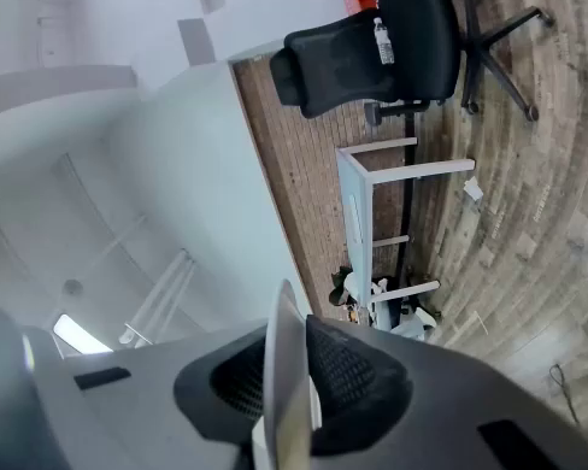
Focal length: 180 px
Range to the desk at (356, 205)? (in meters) That's 1.071 meters.
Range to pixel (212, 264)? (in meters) That's 2.345 meters.
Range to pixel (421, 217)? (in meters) That's 1.609 meters.
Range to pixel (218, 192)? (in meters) That's 1.717 meters.
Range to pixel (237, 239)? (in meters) That's 2.053 meters.
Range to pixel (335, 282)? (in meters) That's 2.248 meters.
